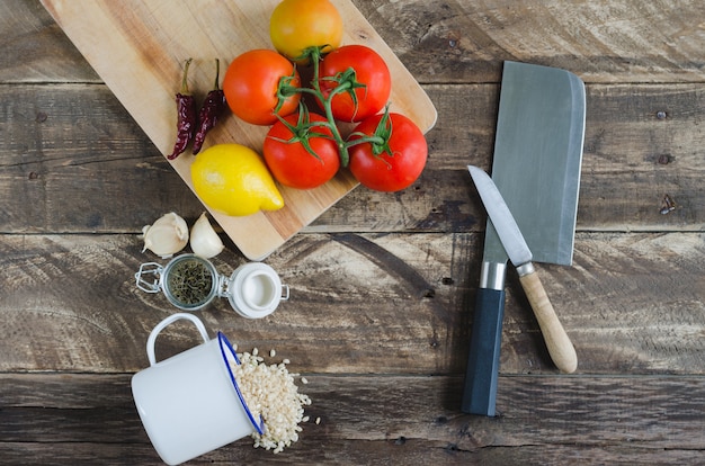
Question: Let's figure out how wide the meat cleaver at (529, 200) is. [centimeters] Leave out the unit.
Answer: 7.1

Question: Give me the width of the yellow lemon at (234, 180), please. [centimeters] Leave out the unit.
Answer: 5.7

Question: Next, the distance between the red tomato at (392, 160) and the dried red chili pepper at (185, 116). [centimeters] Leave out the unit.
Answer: 18.2

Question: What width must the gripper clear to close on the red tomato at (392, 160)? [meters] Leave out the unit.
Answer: 0.066

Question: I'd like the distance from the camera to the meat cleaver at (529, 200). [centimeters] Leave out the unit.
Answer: 87.5

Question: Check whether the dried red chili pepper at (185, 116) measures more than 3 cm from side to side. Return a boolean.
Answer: False

